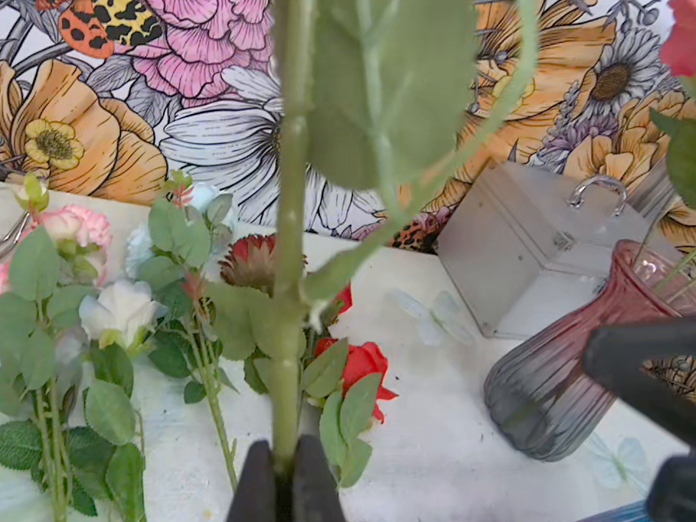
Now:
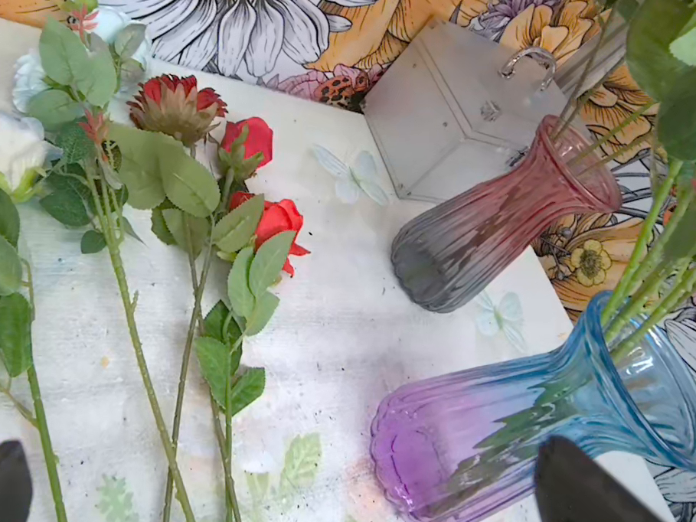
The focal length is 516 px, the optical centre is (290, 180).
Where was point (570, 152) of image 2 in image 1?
[654, 275]
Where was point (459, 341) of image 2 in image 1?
[576, 494]
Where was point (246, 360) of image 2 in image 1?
[344, 515]
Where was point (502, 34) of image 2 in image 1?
[564, 166]
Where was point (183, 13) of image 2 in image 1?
[262, 180]
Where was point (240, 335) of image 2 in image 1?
[335, 487]
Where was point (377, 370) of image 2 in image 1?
out of view
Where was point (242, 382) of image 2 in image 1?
out of view
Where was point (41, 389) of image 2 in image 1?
out of view
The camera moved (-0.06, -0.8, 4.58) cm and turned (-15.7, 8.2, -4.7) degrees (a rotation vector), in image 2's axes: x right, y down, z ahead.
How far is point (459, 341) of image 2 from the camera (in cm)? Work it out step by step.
Match in image 1: (576, 494)
Lens distortion: small, but non-square pixels can throw off triangulation
Depth ≈ 58.1 cm
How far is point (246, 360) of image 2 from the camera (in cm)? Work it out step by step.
Match in image 1: (344, 515)
Lens distortion: small, but non-square pixels can throw off triangulation
Depth ≈ 42.3 cm
